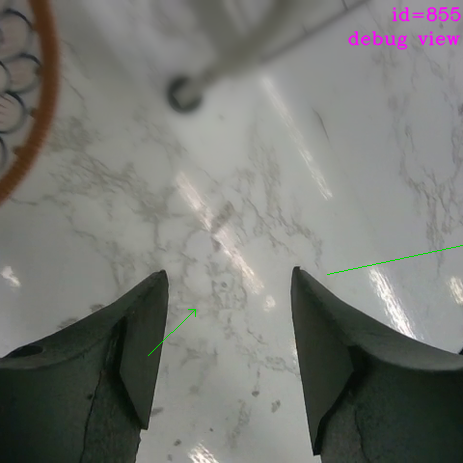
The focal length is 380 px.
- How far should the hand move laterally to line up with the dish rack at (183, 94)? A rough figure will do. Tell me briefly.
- Looks like 28 millimetres to the left.
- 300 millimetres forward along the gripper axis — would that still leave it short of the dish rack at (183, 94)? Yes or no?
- no
